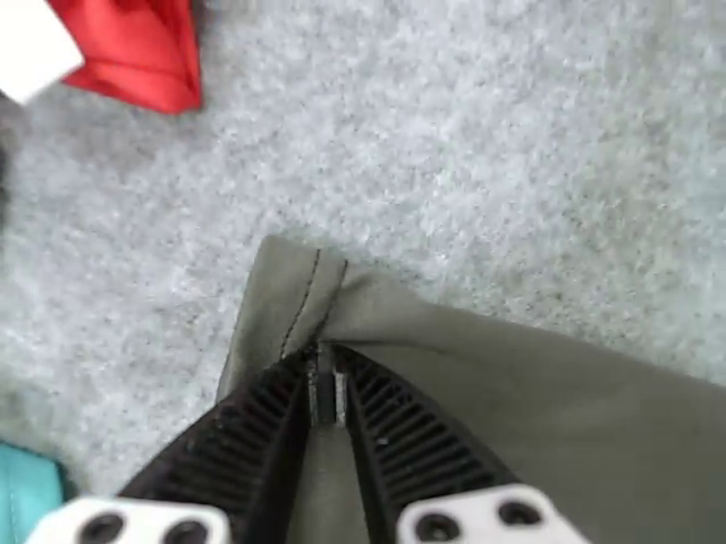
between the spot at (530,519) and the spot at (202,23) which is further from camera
The spot at (202,23) is more distant.

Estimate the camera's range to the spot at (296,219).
Maybe 118 mm.

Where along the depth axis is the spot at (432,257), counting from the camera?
The camera is 120 mm from the spot at (432,257).

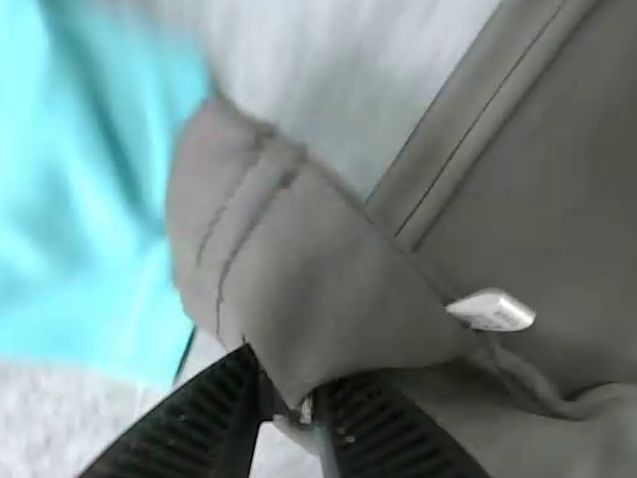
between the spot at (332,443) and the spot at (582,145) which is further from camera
The spot at (582,145) is more distant.

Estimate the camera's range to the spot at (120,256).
Maybe 140 mm.

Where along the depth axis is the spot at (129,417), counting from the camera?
The camera is 171 mm from the spot at (129,417).

